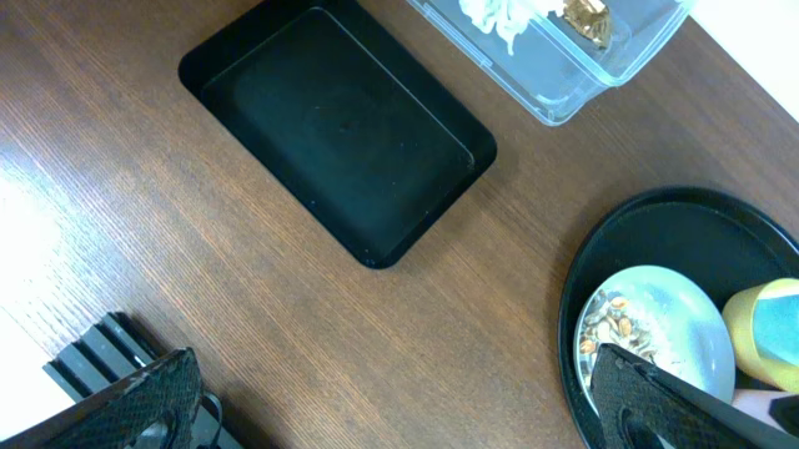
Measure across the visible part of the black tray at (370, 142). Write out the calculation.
True span: about 19.0 cm
Opposite edges: (274, 175), (402, 47)
Span in the image = sqrt((402 - 274)^2 + (175 - 47)^2) = 181 px
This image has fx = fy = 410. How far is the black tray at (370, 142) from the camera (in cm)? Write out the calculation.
Distance from the camera = focal length * true span / span in the image = 410 * 19.0 / 181 = 43.0 cm
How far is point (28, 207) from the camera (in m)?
0.351
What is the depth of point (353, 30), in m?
0.438
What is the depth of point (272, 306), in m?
0.373
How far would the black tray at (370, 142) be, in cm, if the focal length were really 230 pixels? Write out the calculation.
Distance from the camera = focal length * true span / span in the image = 230 * 19.0 / 181 = 24.1 cm
